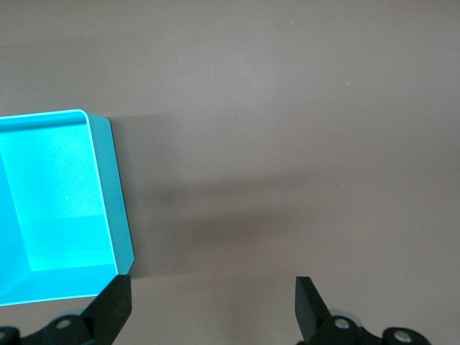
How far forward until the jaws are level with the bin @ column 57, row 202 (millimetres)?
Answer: 328
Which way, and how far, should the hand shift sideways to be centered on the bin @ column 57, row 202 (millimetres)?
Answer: left 302
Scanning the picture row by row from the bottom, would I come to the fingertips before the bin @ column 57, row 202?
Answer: yes
